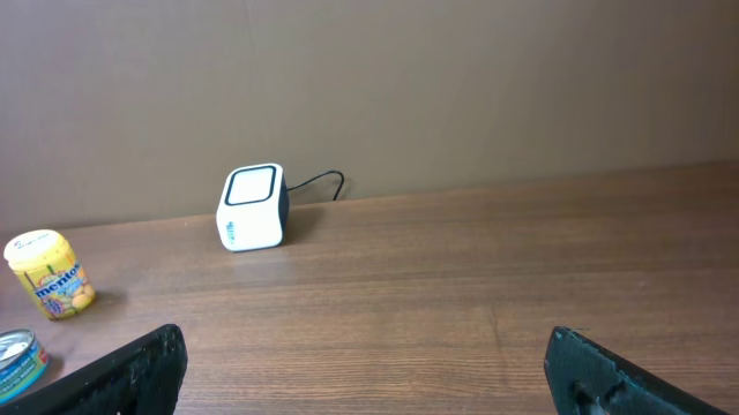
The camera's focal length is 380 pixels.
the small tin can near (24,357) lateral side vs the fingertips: Left
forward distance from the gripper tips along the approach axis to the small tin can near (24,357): 18.6 cm
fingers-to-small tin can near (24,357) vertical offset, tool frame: Down 20.6 cm
